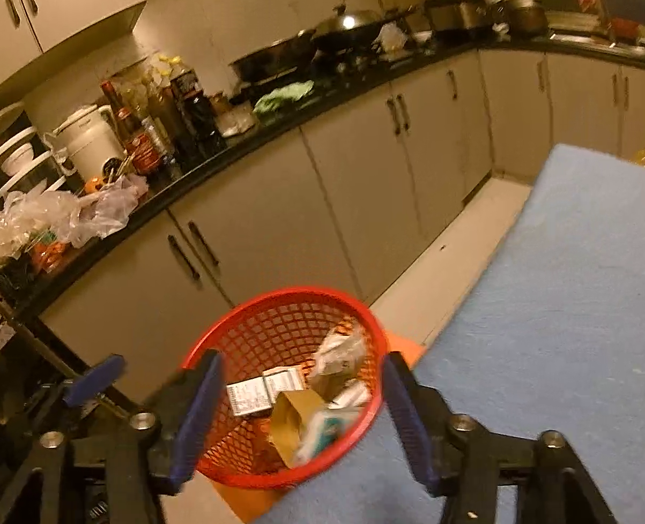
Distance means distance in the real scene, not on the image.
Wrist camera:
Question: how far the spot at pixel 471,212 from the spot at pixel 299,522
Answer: The direct distance between the spot at pixel 471,212 and the spot at pixel 299,522 works out to 159.2 cm.

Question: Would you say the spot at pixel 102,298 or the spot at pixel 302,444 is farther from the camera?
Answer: Of the spot at pixel 102,298 and the spot at pixel 302,444, the one with the larger depth is the spot at pixel 102,298.

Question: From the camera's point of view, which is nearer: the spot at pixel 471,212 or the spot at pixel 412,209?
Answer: Depth-wise, of the spot at pixel 471,212 and the spot at pixel 412,209, the nearer is the spot at pixel 412,209.

